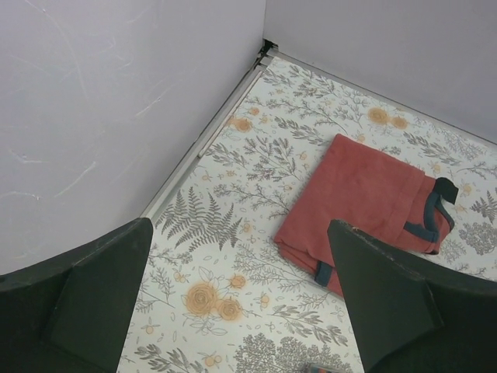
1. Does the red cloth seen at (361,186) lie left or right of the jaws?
right
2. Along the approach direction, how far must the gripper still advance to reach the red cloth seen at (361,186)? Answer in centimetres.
22.2
